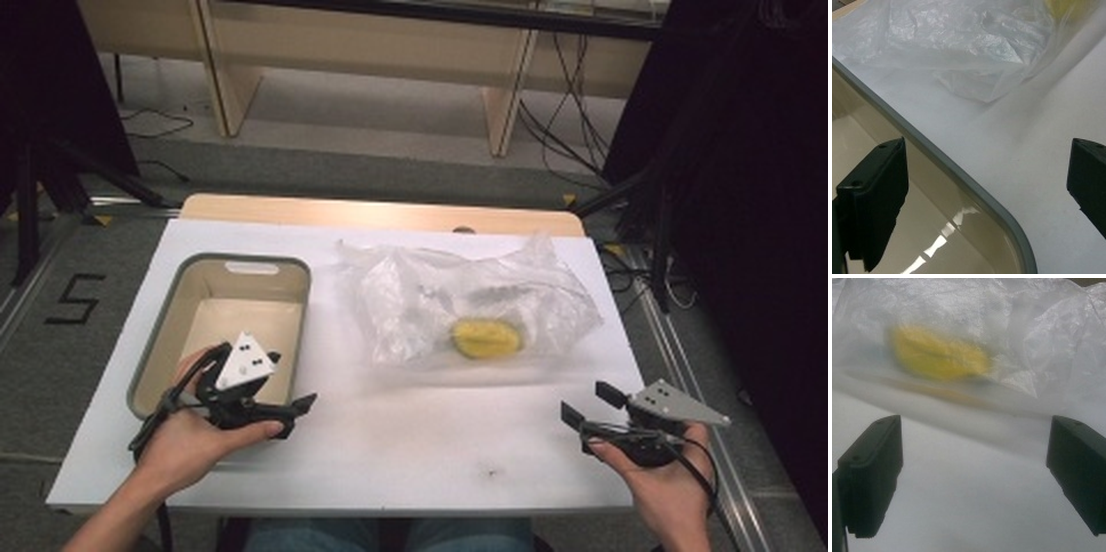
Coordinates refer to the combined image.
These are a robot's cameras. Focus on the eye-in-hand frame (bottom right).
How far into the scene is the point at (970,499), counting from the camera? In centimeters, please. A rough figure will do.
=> I'd estimate 18 cm.
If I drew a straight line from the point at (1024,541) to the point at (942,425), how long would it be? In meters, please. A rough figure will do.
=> Around 0.12 m.
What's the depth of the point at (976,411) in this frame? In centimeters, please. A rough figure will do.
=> I'd say 25 cm.
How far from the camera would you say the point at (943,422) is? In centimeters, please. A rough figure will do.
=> Estimated at 24 cm.
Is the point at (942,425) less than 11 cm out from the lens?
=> No.
